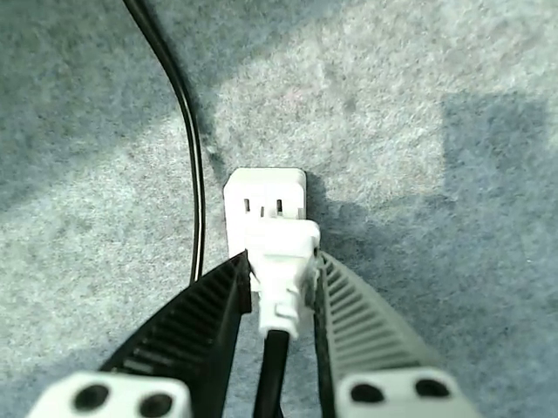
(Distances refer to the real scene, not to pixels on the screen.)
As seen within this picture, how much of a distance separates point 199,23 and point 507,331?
192 millimetres

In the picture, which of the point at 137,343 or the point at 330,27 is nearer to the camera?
the point at 137,343

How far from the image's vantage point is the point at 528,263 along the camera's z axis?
0.174 m

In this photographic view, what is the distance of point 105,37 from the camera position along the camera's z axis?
5.54 inches

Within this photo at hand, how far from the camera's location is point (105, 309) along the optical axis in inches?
7.43

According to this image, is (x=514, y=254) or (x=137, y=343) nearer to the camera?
(x=137, y=343)

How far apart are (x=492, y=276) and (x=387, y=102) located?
94 mm

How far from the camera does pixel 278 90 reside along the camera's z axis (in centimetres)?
14.6

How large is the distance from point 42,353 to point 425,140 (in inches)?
8.25

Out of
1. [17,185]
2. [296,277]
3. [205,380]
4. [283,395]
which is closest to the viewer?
[205,380]

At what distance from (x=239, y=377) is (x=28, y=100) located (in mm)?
159

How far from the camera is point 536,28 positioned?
0.134m

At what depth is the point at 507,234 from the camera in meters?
0.168

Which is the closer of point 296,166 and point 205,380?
point 205,380

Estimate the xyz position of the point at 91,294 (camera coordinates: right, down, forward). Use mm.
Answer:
(-88, 40, 185)

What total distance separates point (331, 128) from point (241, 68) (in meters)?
0.040

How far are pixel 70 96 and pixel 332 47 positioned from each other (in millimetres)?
99

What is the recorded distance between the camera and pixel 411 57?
14.0cm

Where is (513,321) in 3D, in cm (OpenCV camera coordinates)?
(11.0, 5.3, 18.7)

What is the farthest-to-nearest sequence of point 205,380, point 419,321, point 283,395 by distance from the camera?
point 283,395, point 419,321, point 205,380

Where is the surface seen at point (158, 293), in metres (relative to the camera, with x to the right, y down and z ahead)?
(-0.057, 0.039, 0.184)

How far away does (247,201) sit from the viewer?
144 millimetres

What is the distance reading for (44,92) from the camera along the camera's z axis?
14.9 centimetres
